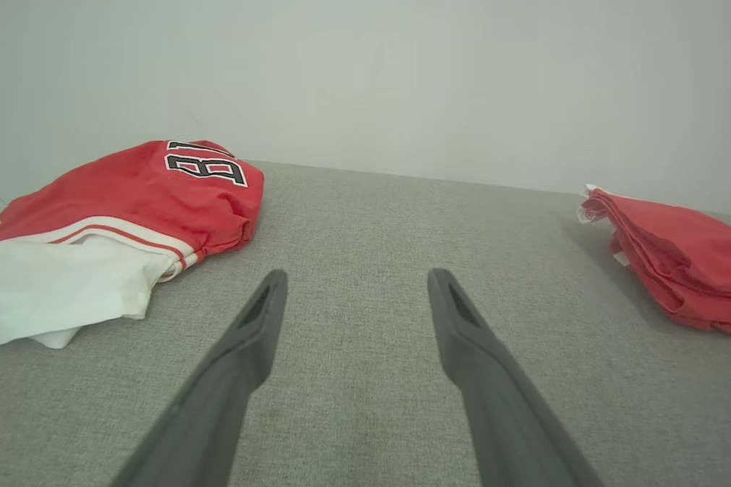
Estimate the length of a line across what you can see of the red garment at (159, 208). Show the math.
Physical size ≈ 19.3 cm
Opposite edges: (22, 196), (256, 217)
Size in pixels = √((256 - 22)² + (217 - 196)²) = 235 px
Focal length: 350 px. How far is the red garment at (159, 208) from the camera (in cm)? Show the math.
Depth = focal length × physical size / size in pixels = 350 × 19.3 / 235 = 28.7 cm
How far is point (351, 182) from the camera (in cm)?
42.7
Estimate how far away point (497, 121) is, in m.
0.602
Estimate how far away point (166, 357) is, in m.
0.206
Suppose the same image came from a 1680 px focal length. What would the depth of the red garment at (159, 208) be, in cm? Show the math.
Depth = focal length × physical size / size in pixels = 1680 × 19.3 / 235 = 138.0 cm
